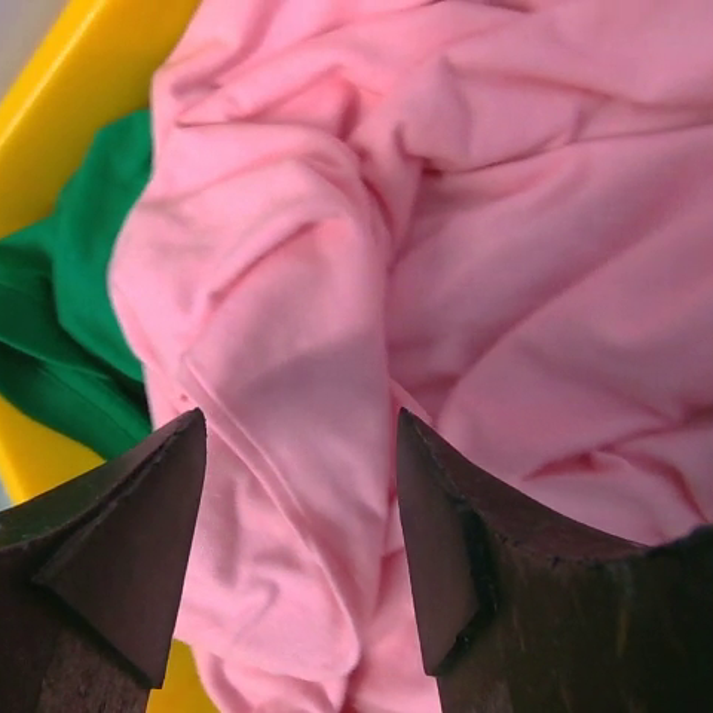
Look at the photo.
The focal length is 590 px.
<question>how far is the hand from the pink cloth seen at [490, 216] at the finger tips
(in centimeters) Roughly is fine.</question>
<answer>7</answer>
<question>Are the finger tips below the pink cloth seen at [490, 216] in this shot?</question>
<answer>yes</answer>
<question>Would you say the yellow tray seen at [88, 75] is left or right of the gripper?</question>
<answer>left</answer>
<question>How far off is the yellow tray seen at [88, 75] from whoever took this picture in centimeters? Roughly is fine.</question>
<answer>17</answer>
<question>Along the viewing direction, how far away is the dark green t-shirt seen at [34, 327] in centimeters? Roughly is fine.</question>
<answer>21</answer>
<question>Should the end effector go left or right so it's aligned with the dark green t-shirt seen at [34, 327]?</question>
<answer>left</answer>
